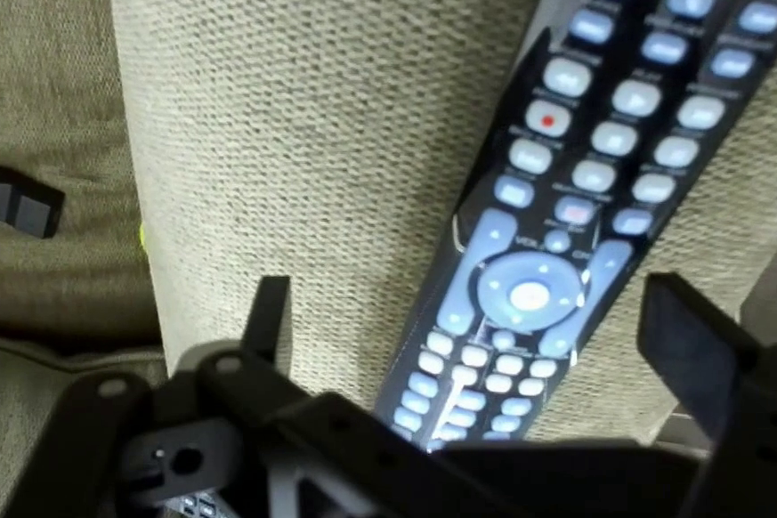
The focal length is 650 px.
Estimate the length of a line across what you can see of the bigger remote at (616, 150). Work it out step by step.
True size ≈ 4.8 cm
Edges: (510, 80), (684, 196)
Apparent size = √((684 - 510)² + (196 - 80)²) = 209 px
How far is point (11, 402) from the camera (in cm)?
52.5
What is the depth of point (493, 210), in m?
0.15
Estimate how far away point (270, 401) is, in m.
0.10
